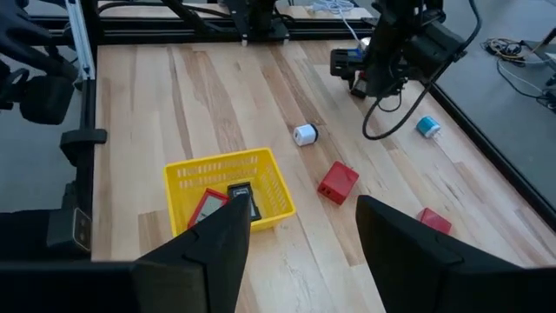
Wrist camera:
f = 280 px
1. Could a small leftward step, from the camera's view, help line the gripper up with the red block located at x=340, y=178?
No.
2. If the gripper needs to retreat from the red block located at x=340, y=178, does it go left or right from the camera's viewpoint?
Left.
